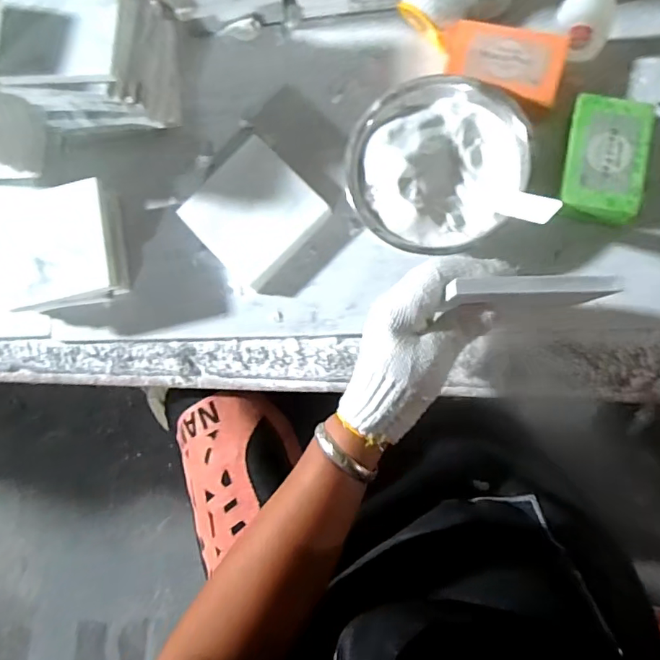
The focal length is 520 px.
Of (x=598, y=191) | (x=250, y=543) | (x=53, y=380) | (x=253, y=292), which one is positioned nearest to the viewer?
(x=250, y=543)

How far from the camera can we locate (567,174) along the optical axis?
1.366 ft

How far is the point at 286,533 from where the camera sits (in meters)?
0.349

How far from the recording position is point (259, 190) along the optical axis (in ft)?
1.560

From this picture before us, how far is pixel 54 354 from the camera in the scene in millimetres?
521

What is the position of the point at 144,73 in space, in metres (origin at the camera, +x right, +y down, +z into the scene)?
(-0.165, -0.227, 0.478)

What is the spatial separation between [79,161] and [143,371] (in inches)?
9.21

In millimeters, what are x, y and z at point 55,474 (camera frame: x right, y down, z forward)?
(-731, 391, 1383)

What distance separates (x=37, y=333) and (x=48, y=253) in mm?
95

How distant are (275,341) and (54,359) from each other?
0.751 feet

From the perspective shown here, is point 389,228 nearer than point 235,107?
Yes

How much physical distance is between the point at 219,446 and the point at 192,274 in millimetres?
166

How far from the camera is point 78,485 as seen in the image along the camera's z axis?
134.2 centimetres

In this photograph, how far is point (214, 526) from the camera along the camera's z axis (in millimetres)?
490

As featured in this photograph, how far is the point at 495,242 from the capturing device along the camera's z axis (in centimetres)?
41.3

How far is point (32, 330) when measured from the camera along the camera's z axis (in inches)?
20.42

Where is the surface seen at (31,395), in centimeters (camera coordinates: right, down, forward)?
(-82.4, 18.5, 144.5)

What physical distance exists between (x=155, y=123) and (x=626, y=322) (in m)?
0.451

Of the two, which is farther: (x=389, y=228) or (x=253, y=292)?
(x=253, y=292)

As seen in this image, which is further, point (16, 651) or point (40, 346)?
point (16, 651)

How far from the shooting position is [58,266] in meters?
0.466

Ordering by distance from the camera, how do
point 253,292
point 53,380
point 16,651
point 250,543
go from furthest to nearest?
point 16,651 > point 53,380 > point 253,292 > point 250,543

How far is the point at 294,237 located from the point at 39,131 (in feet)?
0.929
